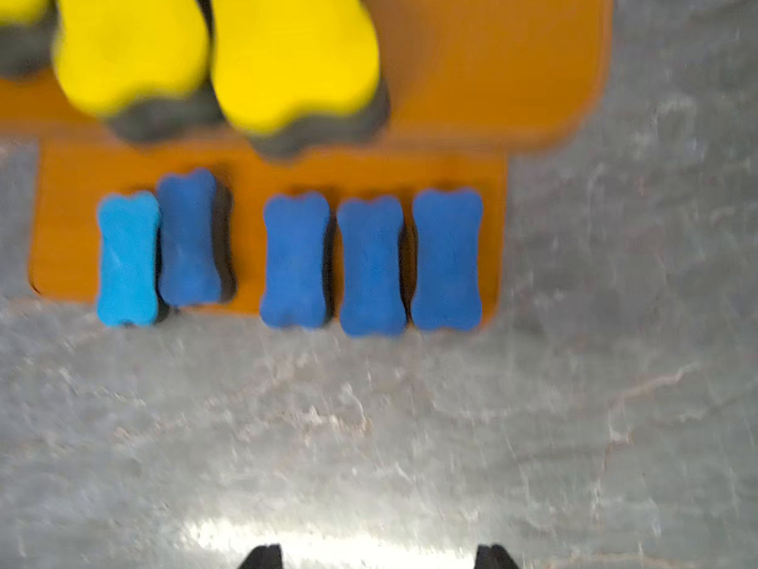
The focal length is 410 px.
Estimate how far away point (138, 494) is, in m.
0.262
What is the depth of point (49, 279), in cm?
27.1
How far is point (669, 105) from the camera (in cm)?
24.1
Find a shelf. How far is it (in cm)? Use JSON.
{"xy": [68, 236], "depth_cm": 27.1}
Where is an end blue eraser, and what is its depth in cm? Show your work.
Position in the image: (446, 259)
Edges: (417, 258), (477, 259)
Size in the image = √((477 - 417)² + (259 - 258)²) = 60 px
Real size ≈ 3.1 cm
Distance from the camera = focal length · real size / size in the image = 410 · 3.1 / 60 = 21.2 cm
